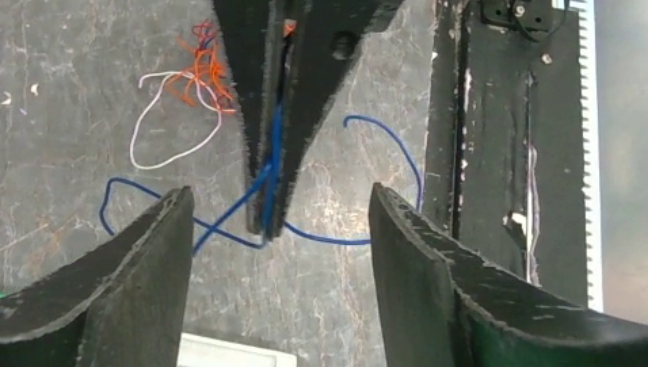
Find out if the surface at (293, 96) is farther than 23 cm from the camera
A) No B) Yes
A
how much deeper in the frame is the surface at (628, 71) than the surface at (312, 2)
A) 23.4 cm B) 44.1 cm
B
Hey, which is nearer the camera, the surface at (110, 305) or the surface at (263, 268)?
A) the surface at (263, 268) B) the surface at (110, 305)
B
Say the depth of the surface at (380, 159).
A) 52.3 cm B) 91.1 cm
A
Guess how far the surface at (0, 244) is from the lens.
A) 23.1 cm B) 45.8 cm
B
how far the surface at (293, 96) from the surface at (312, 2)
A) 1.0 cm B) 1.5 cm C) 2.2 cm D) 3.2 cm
D
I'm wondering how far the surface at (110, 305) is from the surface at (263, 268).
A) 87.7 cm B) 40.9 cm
B
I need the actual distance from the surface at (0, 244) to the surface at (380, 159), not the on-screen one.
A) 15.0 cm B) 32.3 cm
B
